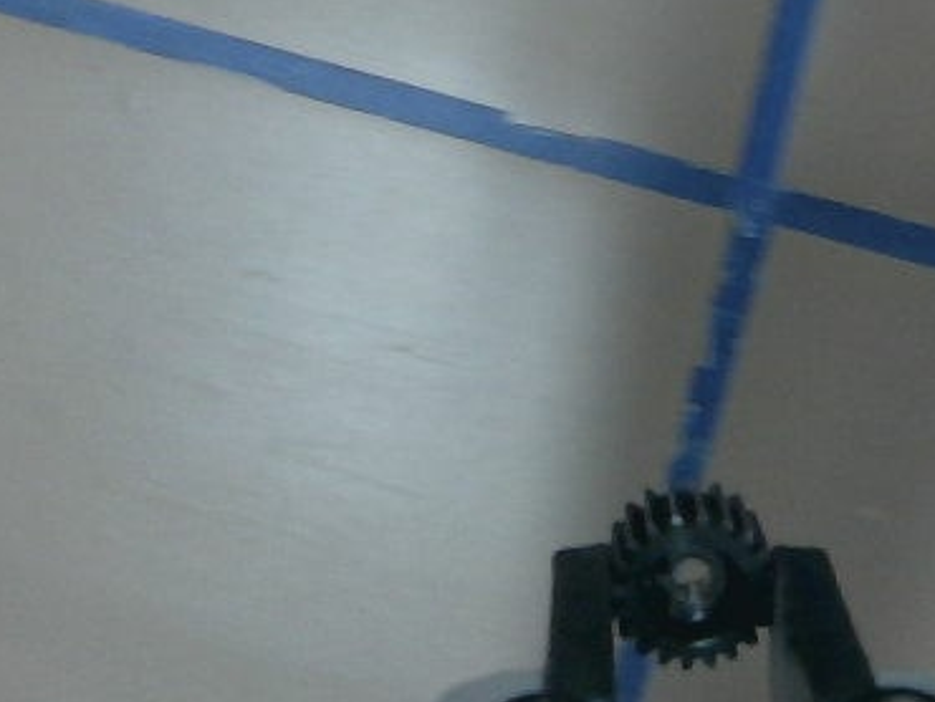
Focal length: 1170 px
grip width for the small black toothed bearing gear near (688, 549) (centimetres):
2.0
distance camera to the small black toothed bearing gear near (688, 549) (centimetres):
15.0
